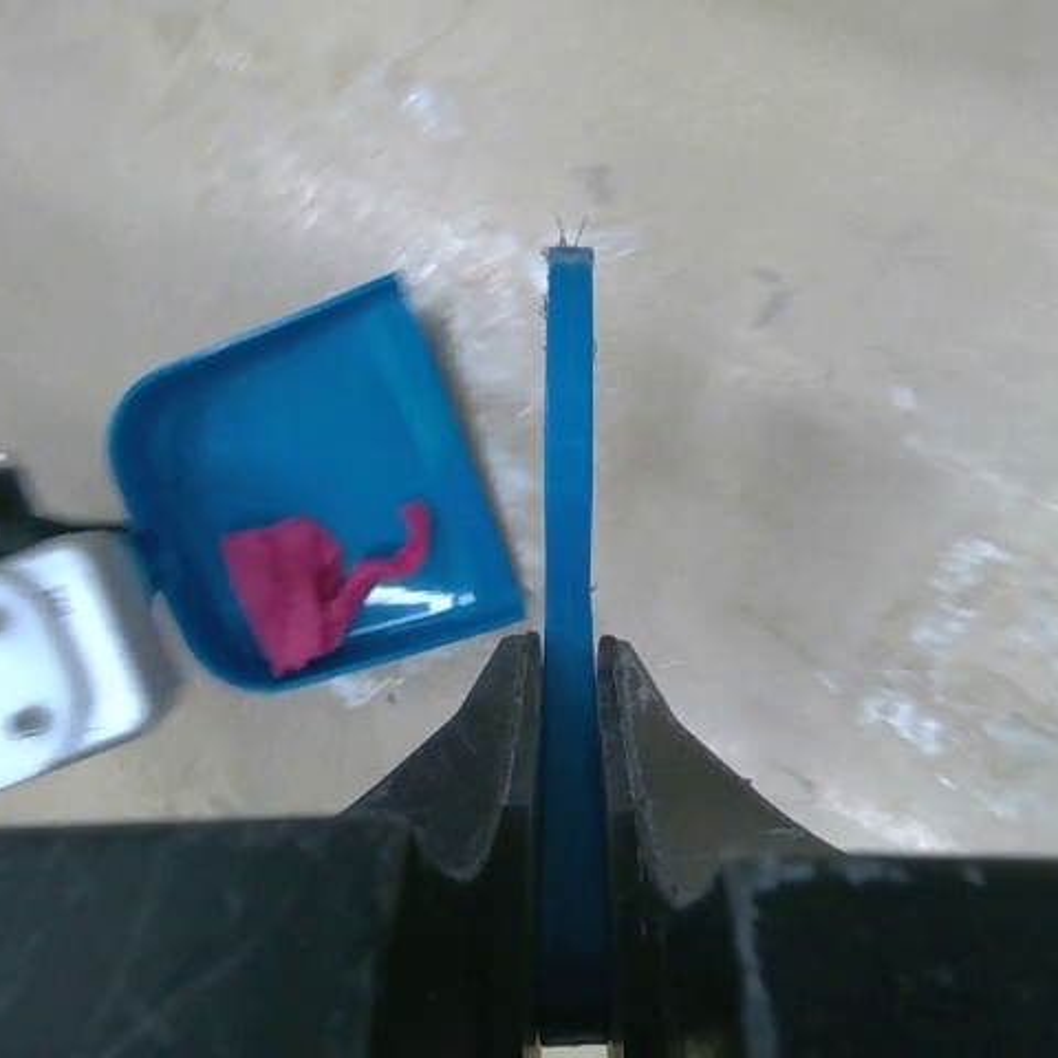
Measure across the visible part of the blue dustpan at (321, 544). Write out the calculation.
Actual span ≈ 12.1 cm
Edges: (246, 336), (365, 666)
Apparent span = √((365 - 246)² + (666 - 336)²) = 351 px
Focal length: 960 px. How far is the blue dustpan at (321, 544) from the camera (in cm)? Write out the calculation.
Distance = focal length × actual span / apparent span = 960 × 12.1 / 351 = 33.1 cm
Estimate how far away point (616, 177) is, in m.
0.33
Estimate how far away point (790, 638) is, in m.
0.33
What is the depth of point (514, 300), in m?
0.34
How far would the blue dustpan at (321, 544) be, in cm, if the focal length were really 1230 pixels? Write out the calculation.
Distance = focal length × actual span / apparent span = 1230 × 12.1 / 351 = 42.4 cm
